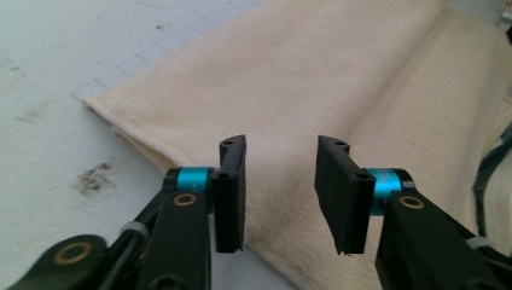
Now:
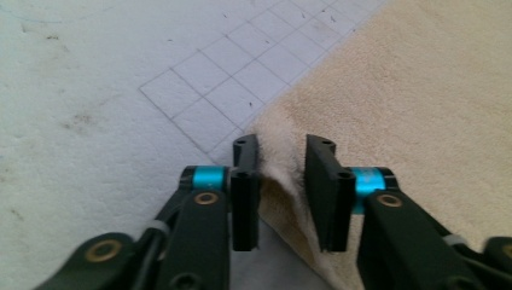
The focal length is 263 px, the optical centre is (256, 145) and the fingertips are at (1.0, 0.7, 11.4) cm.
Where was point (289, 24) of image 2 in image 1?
[186, 43]
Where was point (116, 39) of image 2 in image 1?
[59, 65]
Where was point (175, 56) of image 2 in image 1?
[99, 71]
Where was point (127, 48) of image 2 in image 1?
[66, 70]
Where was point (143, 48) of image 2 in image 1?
[77, 69]
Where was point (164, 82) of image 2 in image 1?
[90, 88]
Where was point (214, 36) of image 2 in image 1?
[129, 57]
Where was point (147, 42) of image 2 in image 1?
[81, 65]
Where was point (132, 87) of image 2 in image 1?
[67, 93]
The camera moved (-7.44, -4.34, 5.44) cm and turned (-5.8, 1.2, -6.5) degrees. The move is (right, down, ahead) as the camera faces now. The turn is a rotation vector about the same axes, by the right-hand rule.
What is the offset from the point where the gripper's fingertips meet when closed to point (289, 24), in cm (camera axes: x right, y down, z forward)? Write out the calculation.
Same point in image 1: (186, 43)
Lens distortion: small
Without the rotation = (186, 43) rotated by (5.8, -1.2, 6.5) degrees = (191, 2)
Parallax in x = 191 − 289 = -98 px
Pixels from centre = 191 − 256 = -65 px
Depth = (focal length × move right − pixels from centre × move ahead) / parallax = (263 × (-7.44) − (-65) × 5.44) / (-98) = (-1956.72 − (-353.6)) / (-98) = -1603.12 / (-98) = 16.4 cm
Right of the camera = (x − centre x) × depth / focal length = (289 − 256) × 16.4 / 263 = 2.1 cm
Down from the camera = (y − centre y) × depth / focal length = (24 − 145) × 16.4 / 263 = -7.5 cm
Offset = (right, down, depth) − fingertips = (2.1, -7.5, 16.4) − (1.0, 0.7, 11.4) = (1.1, -8.2, 5.0) cm
Would the fingertips close on that exact spot? no
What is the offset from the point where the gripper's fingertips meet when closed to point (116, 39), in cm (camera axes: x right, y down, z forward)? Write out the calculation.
Same point in image 1: (59, 65)
Lens distortion: small
Without the rotation = (59, 65) rotated by (5.8, -1.2, 6.5) degrees = (54, 10)
Parallax in x = 54 − 116 = -62 px
Pixels from centre = 54 − 256 = -202 px
Depth = (focal length × move right − pixels from centre × move ahead) / parallax = (263 × (-7.44) − (-202) × 5.44) / (-62) = (-1956.72 − (-1098.88)) / (-62) = -857.84 / (-62) = 13.8 cm
Right of the camera = (x − centre x) × depth / focal length = (116 − 256) × 13.8 / 263 = -7.3 cm
Down from the camera = (y − centre y) × depth / focal length = (39 − 145) × 13.8 / 263 = -5.6 cm
Offset = (right, down, depth) − fingertips = (-7.3, -5.6, 13.8) − (1.0, 0.7, 11.4) = (-8.3, -6.3, 2.4) cm
Would the fingertips close on that exact spot? no
